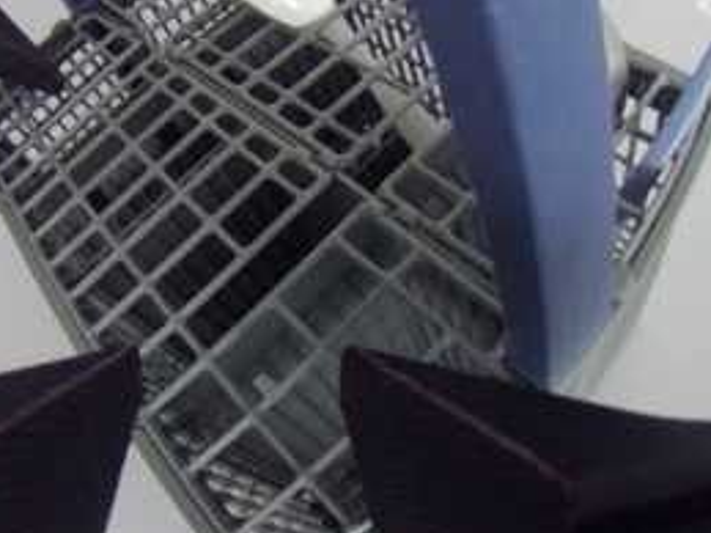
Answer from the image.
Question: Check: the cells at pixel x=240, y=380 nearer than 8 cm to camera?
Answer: no

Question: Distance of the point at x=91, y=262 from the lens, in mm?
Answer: 155 mm

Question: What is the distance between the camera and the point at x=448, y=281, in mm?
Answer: 126 mm

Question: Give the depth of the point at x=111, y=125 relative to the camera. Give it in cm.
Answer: 17.5 cm

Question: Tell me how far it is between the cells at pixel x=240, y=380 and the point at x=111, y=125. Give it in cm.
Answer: 9.6 cm

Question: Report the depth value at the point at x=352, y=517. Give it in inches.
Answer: 4.3 in

